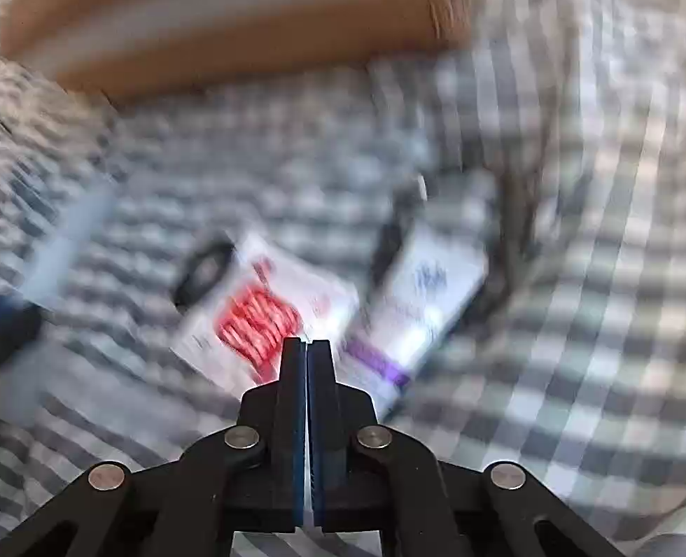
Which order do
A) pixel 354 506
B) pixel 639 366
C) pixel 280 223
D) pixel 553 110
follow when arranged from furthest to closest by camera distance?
pixel 280 223
pixel 553 110
pixel 639 366
pixel 354 506

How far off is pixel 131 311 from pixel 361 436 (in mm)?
159

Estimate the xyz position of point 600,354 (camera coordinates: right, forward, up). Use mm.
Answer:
(89, 129, -28)

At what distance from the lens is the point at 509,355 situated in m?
0.142

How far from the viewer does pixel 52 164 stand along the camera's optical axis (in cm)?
25.1

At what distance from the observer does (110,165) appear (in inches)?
9.47

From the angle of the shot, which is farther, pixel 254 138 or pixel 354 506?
pixel 254 138

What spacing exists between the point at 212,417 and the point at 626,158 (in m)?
0.201

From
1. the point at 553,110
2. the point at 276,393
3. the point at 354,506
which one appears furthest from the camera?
the point at 553,110

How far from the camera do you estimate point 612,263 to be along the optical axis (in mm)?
139

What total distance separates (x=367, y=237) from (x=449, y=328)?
52mm

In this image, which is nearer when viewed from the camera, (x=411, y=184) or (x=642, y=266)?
(x=642, y=266)

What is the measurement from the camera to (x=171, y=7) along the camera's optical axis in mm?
154

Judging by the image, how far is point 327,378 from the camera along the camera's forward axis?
0.334ft

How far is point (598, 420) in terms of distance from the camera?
0.390ft

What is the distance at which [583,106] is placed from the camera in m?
0.150

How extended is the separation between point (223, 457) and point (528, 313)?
11.7 centimetres

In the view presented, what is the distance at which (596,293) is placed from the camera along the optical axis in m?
0.138

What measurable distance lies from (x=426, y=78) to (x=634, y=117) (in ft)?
0.327

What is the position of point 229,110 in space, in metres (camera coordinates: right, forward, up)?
(-0.069, 0.246, 0.103)

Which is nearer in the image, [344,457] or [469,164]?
[344,457]

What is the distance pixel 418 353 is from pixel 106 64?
231 mm

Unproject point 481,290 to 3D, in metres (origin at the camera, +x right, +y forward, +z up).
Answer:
(0.052, 0.157, -0.005)
